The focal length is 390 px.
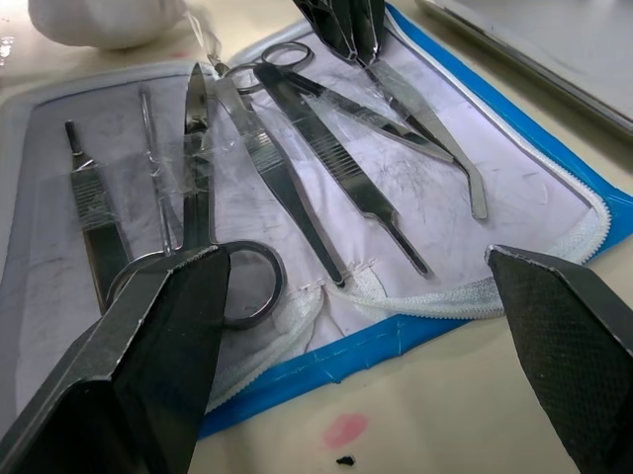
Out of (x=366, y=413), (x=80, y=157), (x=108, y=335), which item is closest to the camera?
(x=108, y=335)

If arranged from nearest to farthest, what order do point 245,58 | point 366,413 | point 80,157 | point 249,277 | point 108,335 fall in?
point 108,335
point 366,413
point 249,277
point 80,157
point 245,58

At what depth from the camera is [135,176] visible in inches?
5.21

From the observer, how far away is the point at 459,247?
107 millimetres

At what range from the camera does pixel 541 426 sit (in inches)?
3.05

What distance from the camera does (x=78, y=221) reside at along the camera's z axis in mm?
119

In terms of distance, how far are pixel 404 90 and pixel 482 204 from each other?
2.57 inches

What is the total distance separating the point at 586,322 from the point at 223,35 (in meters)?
0.21

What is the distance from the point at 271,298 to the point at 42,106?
0.480ft

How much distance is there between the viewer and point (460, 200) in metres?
0.12

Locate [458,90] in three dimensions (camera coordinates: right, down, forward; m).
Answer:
(0.056, -0.056, 0.151)

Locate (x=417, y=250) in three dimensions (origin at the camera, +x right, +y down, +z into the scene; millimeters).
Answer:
(28, 5, 107)

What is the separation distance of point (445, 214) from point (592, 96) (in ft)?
0.25

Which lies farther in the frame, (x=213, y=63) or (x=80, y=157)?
(x=213, y=63)

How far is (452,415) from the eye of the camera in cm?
8.1

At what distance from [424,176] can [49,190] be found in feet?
0.41

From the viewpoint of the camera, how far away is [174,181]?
0.13 meters

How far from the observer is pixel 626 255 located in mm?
99

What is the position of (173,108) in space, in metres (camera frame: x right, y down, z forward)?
(-0.058, -0.052, 0.159)

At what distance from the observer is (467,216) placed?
112 mm

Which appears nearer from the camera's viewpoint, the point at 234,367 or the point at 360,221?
the point at 234,367

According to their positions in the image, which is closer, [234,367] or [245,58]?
[234,367]

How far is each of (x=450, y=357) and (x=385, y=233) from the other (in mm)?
38
